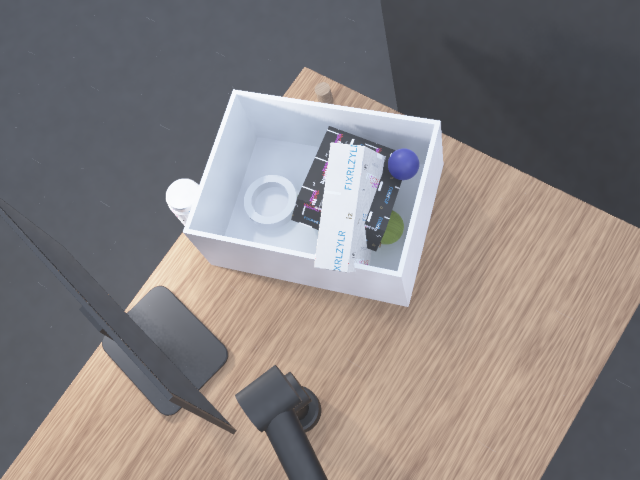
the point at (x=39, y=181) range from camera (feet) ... 8.1
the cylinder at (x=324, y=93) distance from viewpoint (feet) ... 5.3
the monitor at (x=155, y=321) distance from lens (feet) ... 5.0
